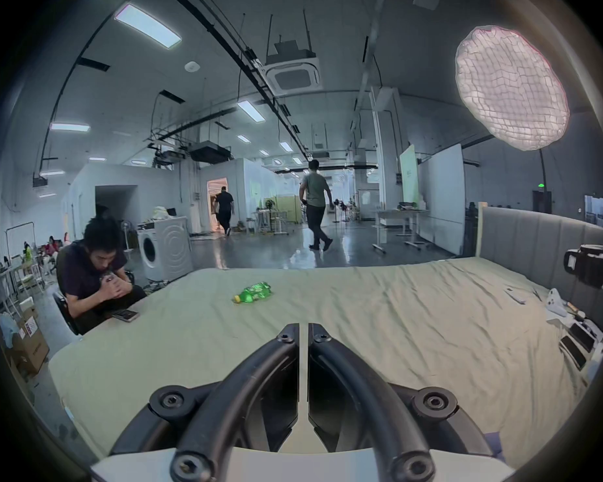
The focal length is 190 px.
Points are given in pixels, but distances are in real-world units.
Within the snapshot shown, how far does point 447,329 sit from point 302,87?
4.089 metres

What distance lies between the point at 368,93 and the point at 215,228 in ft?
25.133

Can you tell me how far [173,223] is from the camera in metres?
2.145

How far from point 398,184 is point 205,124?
7339mm

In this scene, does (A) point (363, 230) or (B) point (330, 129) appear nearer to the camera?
(A) point (363, 230)

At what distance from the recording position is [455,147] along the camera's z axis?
1.967m

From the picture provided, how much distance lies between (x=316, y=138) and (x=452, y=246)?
7.041 metres

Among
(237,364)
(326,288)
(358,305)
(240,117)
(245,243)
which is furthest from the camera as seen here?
(240,117)

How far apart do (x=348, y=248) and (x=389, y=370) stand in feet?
10.940

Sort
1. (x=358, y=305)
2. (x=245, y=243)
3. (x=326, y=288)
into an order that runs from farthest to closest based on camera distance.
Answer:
(x=245, y=243)
(x=326, y=288)
(x=358, y=305)

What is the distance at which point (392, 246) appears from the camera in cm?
342.2

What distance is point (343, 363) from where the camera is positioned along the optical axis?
6.5cm

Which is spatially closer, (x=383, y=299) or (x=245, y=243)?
(x=383, y=299)

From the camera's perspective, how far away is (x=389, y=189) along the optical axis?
5351 mm

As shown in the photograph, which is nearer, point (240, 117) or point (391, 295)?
point (391, 295)

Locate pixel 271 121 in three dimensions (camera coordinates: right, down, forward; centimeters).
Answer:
(-113.6, -448.7, 600.4)

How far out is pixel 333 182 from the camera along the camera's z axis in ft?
23.320

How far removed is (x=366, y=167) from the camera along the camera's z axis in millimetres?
6664

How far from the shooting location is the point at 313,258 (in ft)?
10.181

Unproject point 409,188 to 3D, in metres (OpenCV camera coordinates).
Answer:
(2.479, -1.230, 3.706)

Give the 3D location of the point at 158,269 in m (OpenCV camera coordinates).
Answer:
(-1.890, 0.368, 1.969)

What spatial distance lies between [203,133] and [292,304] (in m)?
7.858

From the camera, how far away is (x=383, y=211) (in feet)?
9.586
